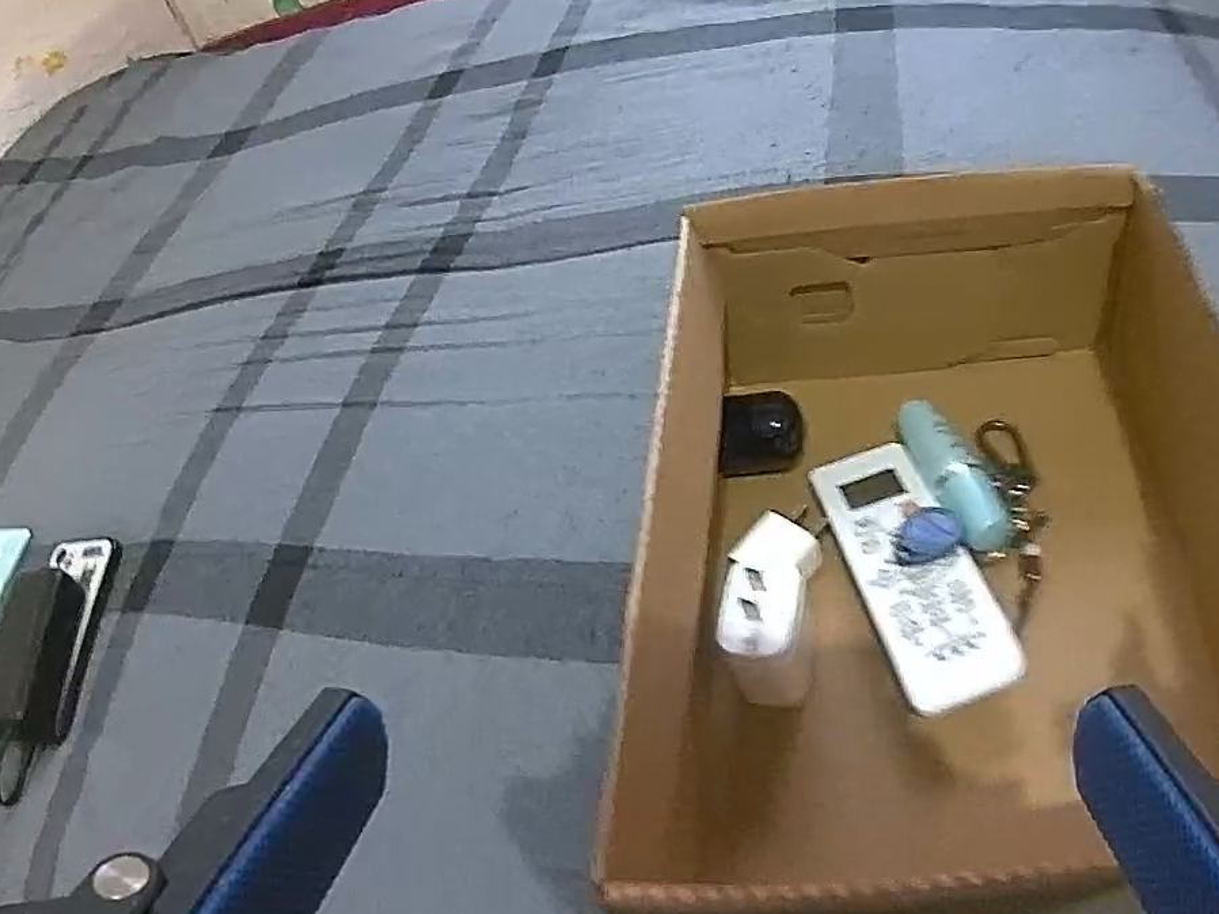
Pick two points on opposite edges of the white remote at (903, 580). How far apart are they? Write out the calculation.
True span ≈ 4.8 cm
Opposite edges: (862, 599), (966, 552)
Span in the image = √((966 − 862)² + (599 − 552)²) = 114 px
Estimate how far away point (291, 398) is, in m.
0.511
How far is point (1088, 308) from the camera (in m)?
0.399
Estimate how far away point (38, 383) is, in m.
0.605
